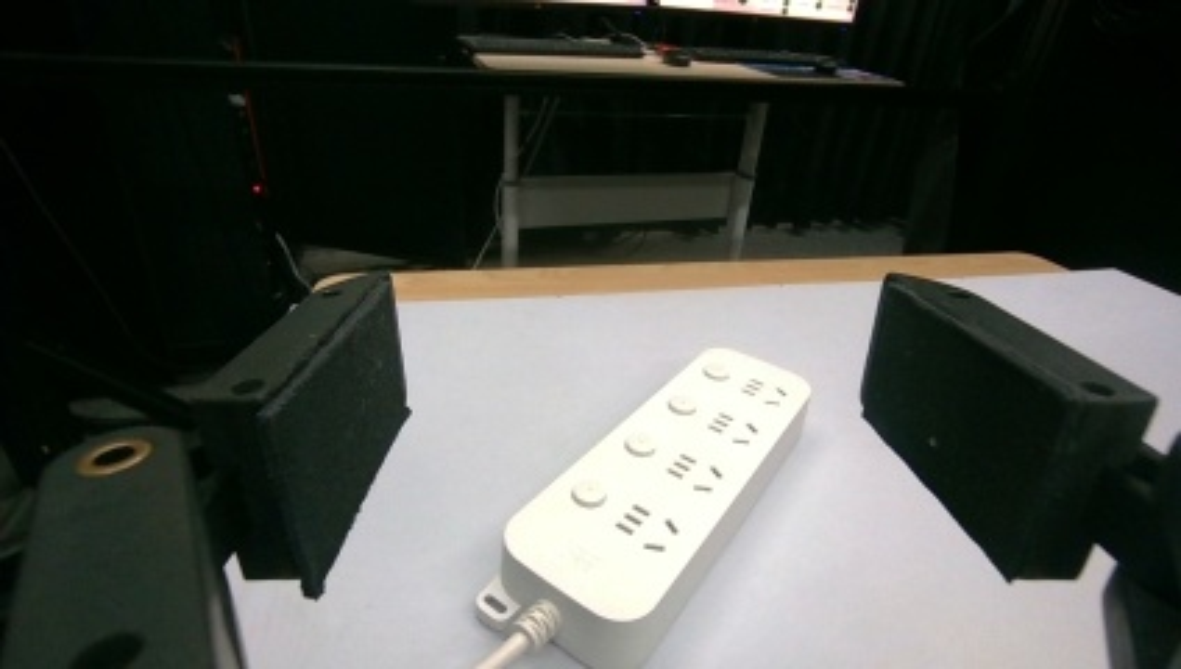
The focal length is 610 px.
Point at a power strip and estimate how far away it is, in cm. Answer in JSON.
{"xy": [655, 489], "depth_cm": 26.7}
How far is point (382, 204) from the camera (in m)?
2.054
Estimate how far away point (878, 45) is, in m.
2.303
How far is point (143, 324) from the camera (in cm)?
129.0
